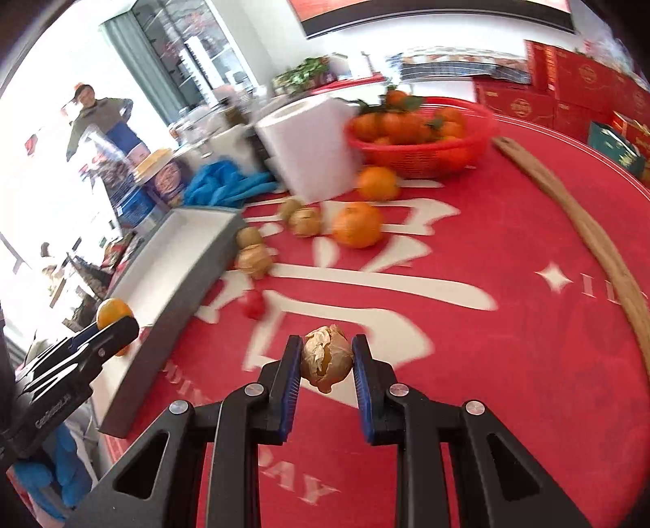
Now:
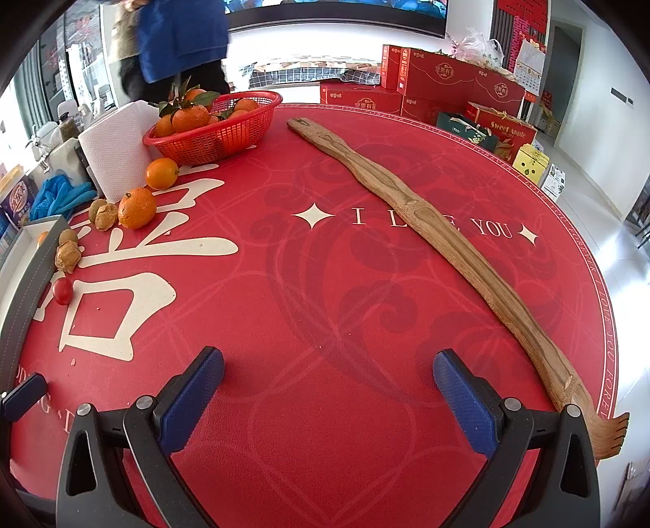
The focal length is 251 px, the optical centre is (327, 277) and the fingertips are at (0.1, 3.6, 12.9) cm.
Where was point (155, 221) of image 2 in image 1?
[381, 243]
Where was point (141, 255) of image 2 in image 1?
[373, 285]
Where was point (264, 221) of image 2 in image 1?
[512, 275]
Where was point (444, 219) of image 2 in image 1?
[642, 298]
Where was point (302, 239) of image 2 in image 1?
[549, 307]
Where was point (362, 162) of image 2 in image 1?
[582, 214]
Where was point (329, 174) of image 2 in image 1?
[555, 222]
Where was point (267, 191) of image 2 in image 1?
[505, 234]
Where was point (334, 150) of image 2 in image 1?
[554, 191]
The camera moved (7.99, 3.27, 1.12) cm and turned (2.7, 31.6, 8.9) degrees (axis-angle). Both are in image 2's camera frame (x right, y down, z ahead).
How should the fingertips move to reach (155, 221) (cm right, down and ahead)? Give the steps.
Match in image 1: (381, 243)
Lens distortion: too large to triangulate
Depth: about 17.6 cm
Right of the camera: about -15.0 cm
Down from the camera: about -4.9 cm
From the fingertips = (right, down, depth) - fingertips = (-15.0, -4.9, 17.6) - (0.1, 3.6, 12.9) = (-15.1, -8.5, 4.7) cm
Would the fingertips close on that exact spot? no
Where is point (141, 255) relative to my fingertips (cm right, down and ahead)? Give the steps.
Match in image 1: (373, 285)
Lens distortion: too large to triangulate
Depth: about 15.3 cm
Right of the camera: about -14.2 cm
Down from the camera: about -1.7 cm
From the fingertips = (right, down, depth) - fingertips = (-14.2, -1.7, 15.3) - (0.1, 3.6, 12.9) = (-14.3, -5.3, 2.4) cm
Would the fingertips close on that exact spot? no
